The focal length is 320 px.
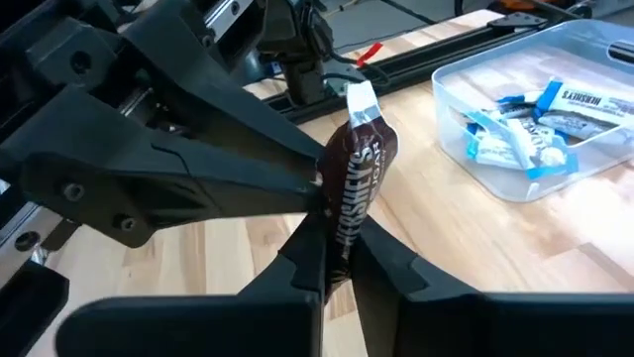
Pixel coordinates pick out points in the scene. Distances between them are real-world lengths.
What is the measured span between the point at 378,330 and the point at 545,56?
53.1 centimetres

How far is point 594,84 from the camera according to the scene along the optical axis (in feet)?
1.24

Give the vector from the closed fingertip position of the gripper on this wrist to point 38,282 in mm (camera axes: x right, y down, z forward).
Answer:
(-109, 19, 5)

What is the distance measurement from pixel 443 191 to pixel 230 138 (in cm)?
25.7

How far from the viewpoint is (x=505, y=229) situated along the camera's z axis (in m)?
0.27

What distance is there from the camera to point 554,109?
12.83 inches

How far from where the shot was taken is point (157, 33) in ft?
0.33

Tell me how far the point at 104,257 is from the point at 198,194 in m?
0.32

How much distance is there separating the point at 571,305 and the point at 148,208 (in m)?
0.12

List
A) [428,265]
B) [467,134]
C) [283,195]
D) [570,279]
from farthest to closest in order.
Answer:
1. [467,134]
2. [570,279]
3. [283,195]
4. [428,265]

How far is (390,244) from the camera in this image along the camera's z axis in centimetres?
8.2

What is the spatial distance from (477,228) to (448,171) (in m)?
0.07

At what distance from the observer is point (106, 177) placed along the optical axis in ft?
0.32

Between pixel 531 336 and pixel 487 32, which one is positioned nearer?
pixel 531 336

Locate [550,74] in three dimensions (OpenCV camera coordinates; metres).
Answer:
(0.306, -0.133, 0.416)

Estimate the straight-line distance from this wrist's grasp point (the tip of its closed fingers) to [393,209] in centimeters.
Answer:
21.1

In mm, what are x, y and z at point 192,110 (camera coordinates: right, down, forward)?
(-41, -22, 108)

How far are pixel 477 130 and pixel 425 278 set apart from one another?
0.32m

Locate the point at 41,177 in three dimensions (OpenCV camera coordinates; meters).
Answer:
(-0.071, 0.000, 0.083)

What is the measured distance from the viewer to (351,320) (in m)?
0.24

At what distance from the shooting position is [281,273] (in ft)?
0.22

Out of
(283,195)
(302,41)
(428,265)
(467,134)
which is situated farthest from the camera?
(302,41)

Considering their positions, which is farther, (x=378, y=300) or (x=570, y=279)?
(x=570, y=279)

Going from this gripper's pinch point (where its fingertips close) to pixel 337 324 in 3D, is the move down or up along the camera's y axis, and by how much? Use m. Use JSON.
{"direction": "down", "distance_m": 0.092}

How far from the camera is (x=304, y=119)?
45.4 centimetres

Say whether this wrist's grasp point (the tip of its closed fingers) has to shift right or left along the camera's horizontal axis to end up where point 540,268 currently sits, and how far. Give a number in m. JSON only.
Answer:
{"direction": "right", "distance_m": 0.158}

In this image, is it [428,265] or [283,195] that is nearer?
[428,265]
